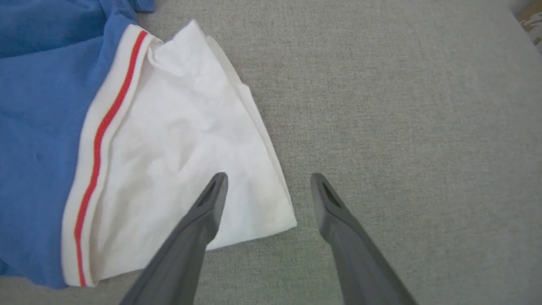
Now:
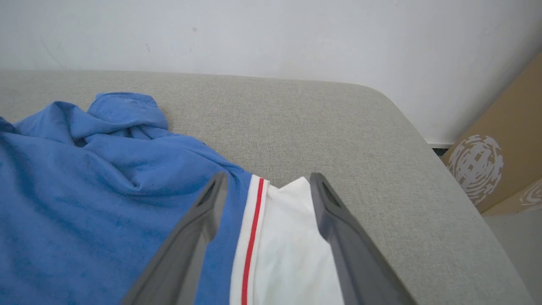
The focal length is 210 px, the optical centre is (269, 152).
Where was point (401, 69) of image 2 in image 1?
out of view
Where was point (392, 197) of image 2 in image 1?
[463, 53]
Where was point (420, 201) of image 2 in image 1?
[498, 61]
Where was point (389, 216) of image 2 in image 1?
[459, 76]
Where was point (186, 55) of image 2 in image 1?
out of view
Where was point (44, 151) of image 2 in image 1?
out of view
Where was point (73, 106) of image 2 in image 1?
out of view
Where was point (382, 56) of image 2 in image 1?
out of view
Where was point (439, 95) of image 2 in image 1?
out of view
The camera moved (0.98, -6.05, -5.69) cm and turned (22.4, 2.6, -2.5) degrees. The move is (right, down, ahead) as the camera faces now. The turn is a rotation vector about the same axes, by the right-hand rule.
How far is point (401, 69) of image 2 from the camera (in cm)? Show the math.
In image 1: out of view, so can't triangulate
Depth by eye ~ 58.2 cm
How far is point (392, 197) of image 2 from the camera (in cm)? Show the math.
In image 1: (463, 53)
Lens distortion: too large to triangulate
Depth by eye ~ 25.3 cm
